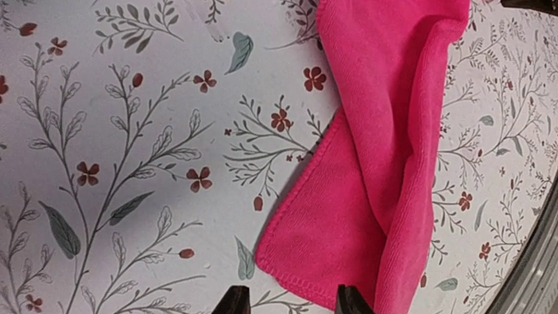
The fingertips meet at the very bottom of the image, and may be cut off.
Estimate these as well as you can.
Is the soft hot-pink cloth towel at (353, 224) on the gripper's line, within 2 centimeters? no
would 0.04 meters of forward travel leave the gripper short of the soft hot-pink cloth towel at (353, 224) yes
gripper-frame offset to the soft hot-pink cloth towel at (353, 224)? 3.8 centimeters right, 4.4 centimeters down, 8.8 centimeters forward
